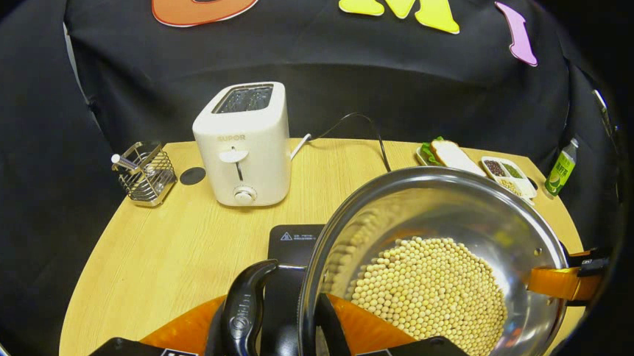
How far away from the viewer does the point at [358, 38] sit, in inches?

17.6 in.

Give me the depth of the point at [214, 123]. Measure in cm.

26.1 cm.

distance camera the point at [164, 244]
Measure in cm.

27.6 cm.

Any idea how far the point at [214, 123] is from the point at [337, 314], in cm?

26.2 cm.

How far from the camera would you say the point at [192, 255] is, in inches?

10.6 in.

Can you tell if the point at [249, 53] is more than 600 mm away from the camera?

No.

